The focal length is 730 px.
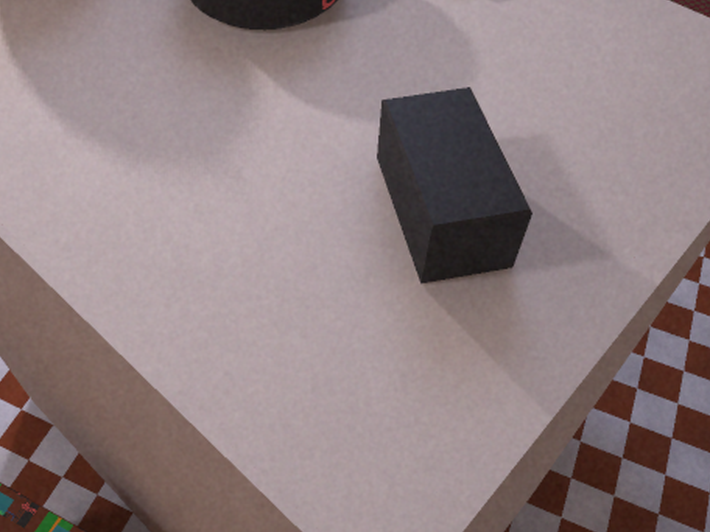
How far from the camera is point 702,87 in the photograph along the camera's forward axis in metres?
0.345

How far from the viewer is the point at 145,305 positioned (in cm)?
26.5

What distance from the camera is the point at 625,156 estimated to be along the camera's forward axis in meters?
0.318

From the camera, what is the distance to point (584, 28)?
368mm

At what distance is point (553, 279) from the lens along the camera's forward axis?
279mm

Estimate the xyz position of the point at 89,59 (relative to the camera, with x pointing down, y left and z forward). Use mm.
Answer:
(-99, 128, 344)

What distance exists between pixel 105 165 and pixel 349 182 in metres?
0.104

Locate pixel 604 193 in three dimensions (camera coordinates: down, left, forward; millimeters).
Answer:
(-30, -101, 305)

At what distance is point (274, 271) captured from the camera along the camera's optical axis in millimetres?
276

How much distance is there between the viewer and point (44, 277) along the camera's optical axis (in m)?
0.270

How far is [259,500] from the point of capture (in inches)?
9.39

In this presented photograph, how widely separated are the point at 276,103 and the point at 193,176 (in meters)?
0.056
